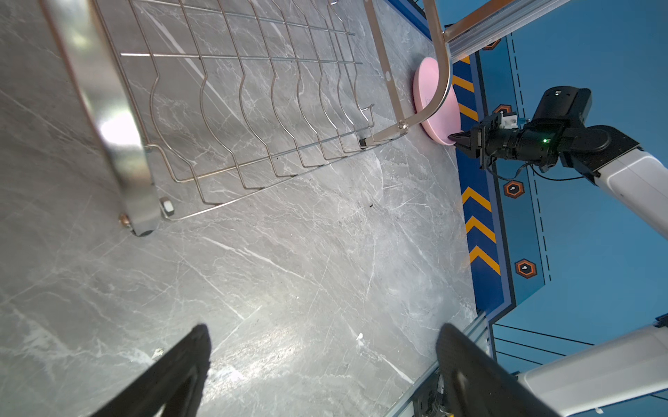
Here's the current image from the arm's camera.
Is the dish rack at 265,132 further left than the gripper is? yes
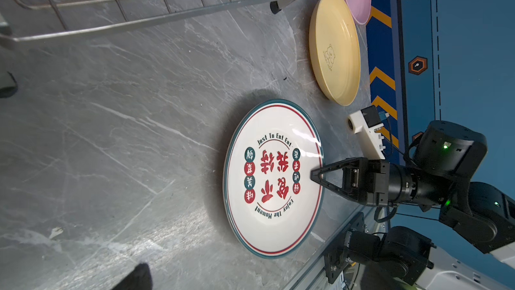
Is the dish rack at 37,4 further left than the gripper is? yes
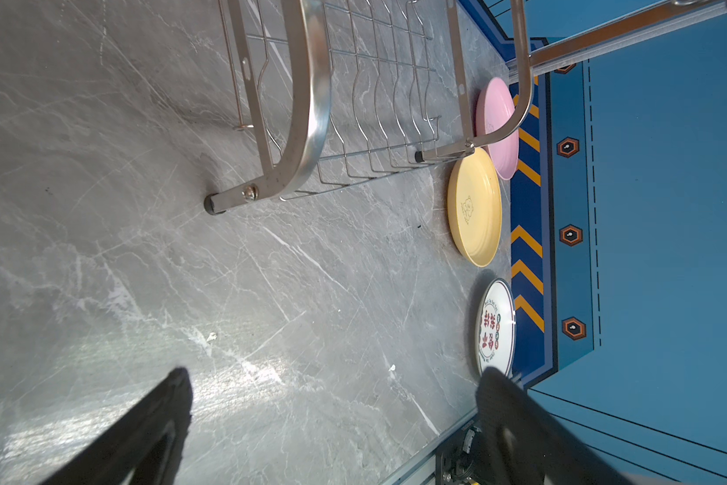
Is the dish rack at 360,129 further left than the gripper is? no
